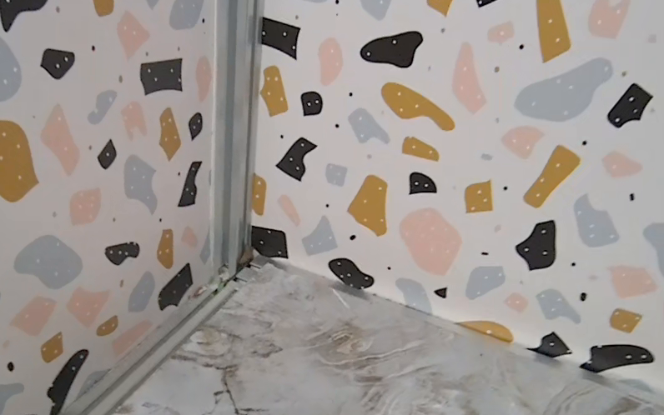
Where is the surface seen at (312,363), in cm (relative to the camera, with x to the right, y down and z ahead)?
(-1.7, 12.2, 44.7)

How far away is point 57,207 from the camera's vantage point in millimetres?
384

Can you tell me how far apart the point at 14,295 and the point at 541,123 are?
1.351ft

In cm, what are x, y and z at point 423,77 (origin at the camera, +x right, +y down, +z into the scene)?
(7.1, -9.4, 49.7)

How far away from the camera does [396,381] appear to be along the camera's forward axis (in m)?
0.44

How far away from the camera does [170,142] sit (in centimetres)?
49.1

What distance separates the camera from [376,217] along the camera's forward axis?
553 mm

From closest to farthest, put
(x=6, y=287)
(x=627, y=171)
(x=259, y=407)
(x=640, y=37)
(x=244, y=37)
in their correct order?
(x=6, y=287)
(x=259, y=407)
(x=640, y=37)
(x=627, y=171)
(x=244, y=37)

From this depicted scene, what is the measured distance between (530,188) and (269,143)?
0.794 feet

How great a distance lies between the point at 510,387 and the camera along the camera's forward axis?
455 millimetres

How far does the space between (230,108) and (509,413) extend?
0.35m

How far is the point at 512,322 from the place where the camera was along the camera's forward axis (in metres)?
0.54

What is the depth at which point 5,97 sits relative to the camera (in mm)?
332

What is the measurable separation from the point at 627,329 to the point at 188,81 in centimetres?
42.7

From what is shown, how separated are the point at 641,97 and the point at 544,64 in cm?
7.0

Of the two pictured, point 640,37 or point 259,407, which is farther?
point 640,37

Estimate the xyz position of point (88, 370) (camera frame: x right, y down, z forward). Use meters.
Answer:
(-0.209, 0.130, 0.445)

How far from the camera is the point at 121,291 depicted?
0.47 metres

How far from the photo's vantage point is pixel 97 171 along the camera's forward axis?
413 mm

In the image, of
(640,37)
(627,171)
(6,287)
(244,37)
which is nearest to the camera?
(6,287)

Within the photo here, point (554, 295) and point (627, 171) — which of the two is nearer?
point (627, 171)

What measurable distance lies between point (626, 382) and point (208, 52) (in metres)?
0.46
